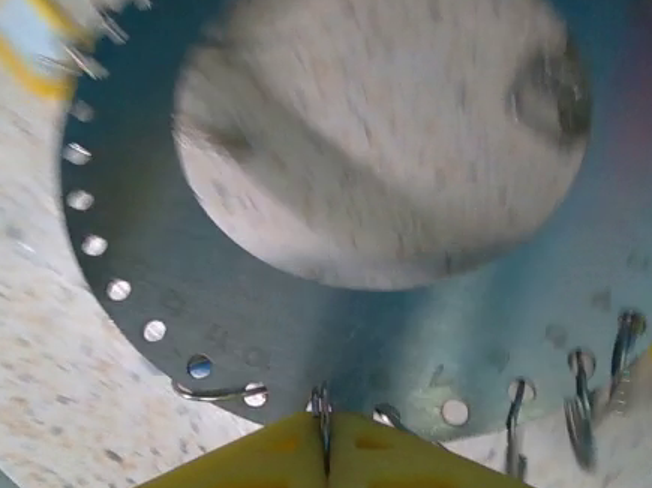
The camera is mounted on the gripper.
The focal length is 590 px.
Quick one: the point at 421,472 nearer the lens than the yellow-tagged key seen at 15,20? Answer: yes
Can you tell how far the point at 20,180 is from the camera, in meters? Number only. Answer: 0.172
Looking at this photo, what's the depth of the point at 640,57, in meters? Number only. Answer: 0.140
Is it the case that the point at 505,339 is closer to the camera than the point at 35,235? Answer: yes
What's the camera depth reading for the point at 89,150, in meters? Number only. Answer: 0.158
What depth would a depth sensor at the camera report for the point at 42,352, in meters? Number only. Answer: 0.176
